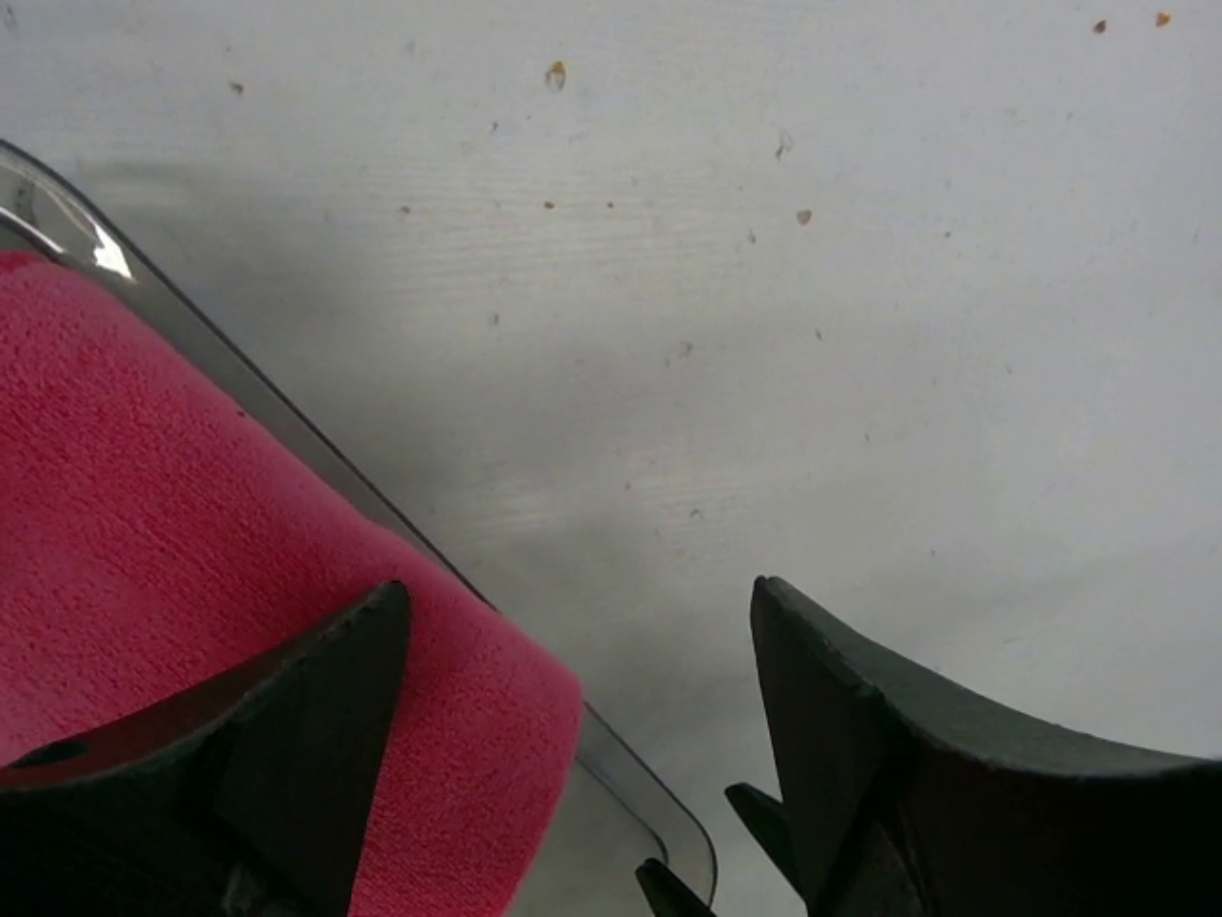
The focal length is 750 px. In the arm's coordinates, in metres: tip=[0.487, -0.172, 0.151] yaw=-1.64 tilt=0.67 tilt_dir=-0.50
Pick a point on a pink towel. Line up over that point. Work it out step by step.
Pink towel: at (159, 520)
Spot straight below the gripper: (480, 447)
Offset right in the image ≈ -0.076 m
Offset up in the image ≈ 0.016 m (measured in the arm's xy plane; from this camera angle, the point appears below the landing spot)
Image right, in the arm's axes = (cos(yaw), sin(yaw)) = (cos(-1.64), sin(-1.64)) = (-0.069, -0.998)
Image up, in the arm's axes = (-sin(yaw), cos(yaw)) = (0.998, -0.069)
Move = offset right × image right + offset up × image up = -0.076 × (-0.069, -0.998) + 0.016 × (0.998, -0.069) = (0.021, 0.075) m
Goal = tip + move = (0.487, -0.172) + (0.021, 0.075) = (0.508, -0.097) m
Distance to move = √(0.021² + 0.075²) = 0.078 m
Lined up before moving (within 0.02 m)? 0.078 ≥ 0.02, so no
